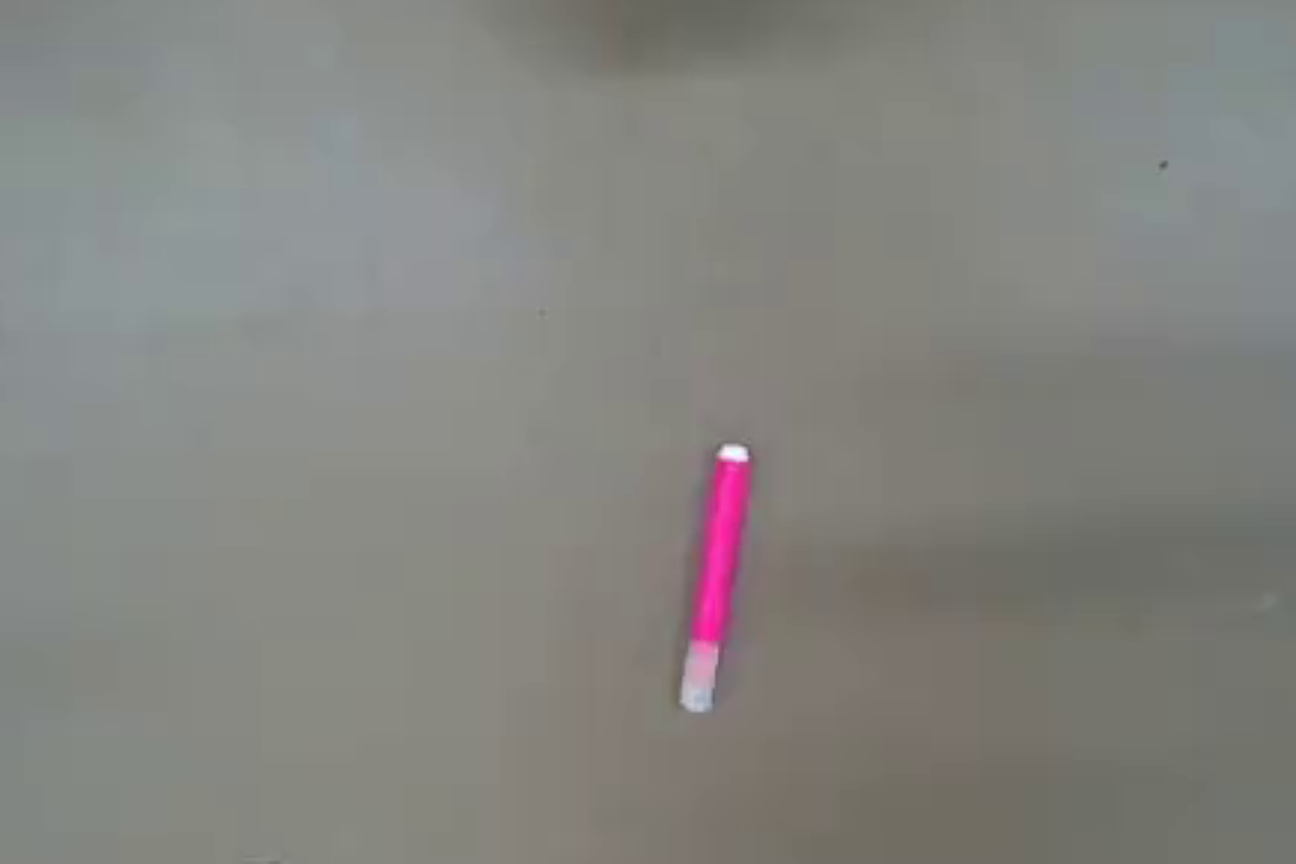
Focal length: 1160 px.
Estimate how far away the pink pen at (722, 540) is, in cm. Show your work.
Actual span ≈ 13.3 cm
Endpoints: (697, 709), (737, 444)
Span in the image = sqrt((737 - 697)^2 + (709 - 444)^2) = 268 px
Distance from the camera = focal length * actual span / span in the image = 1160 * 13.3 / 268 = 57.6 cm
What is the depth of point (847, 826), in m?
0.60
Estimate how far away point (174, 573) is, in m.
0.57
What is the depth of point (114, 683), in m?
0.57
